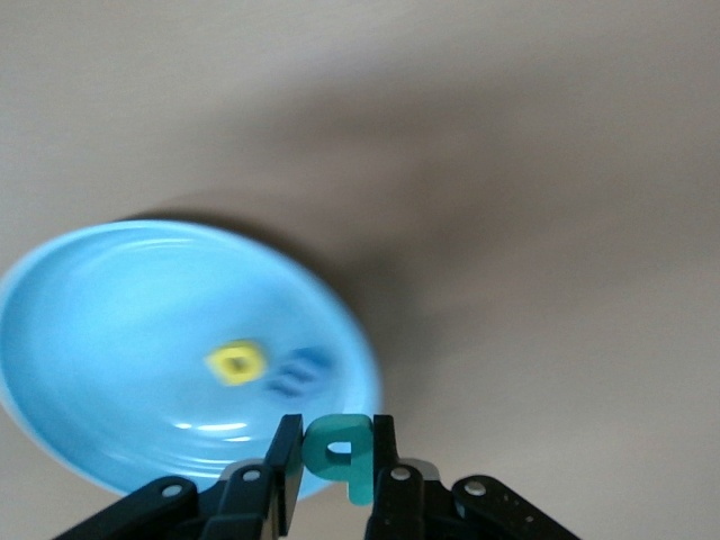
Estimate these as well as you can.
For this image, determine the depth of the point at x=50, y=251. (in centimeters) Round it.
19

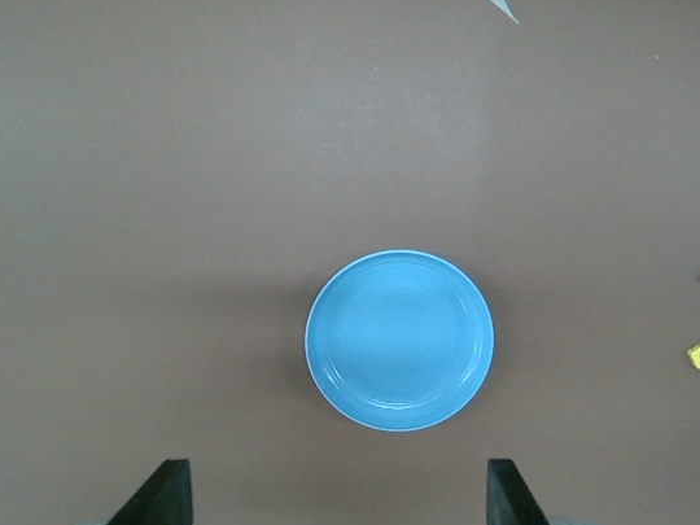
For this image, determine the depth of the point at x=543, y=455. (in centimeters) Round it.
56

